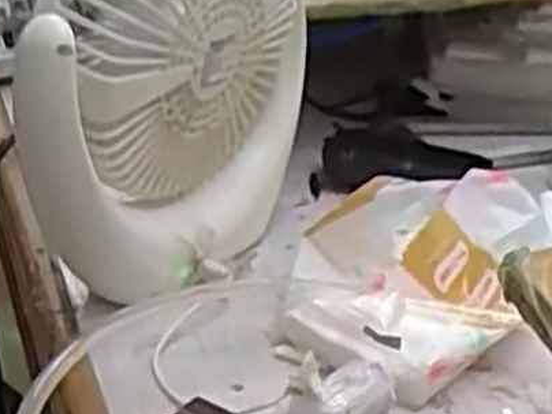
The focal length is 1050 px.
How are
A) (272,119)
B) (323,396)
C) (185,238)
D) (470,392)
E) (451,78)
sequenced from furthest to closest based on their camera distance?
1. (451,78)
2. (272,119)
3. (185,238)
4. (470,392)
5. (323,396)

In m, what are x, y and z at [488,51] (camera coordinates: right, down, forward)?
(0.179, -0.131, 0.891)

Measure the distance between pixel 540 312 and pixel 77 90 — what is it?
0.27 m

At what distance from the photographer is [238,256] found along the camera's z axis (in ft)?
2.01

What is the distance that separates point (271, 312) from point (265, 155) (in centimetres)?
11.4

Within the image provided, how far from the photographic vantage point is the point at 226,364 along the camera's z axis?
538mm

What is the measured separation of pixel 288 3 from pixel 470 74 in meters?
0.32

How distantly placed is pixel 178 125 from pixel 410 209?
0.14m

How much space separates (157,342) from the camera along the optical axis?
544 mm

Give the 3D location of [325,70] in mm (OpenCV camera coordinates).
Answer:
(38, -102, 806)

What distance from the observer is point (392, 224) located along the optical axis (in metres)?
0.59

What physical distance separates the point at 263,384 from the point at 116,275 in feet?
0.37

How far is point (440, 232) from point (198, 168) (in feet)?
0.47

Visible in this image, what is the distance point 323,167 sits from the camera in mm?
718

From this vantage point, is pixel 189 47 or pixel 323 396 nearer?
pixel 323 396

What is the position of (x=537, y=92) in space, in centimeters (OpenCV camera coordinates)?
(21.9, -9.6, 87.9)

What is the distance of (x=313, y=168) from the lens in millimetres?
748

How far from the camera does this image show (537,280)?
348 mm

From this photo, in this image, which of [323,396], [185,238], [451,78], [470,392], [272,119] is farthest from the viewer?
[451,78]

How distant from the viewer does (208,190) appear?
61.6 cm

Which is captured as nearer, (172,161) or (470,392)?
(470,392)

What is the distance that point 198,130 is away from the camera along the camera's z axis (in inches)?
22.67
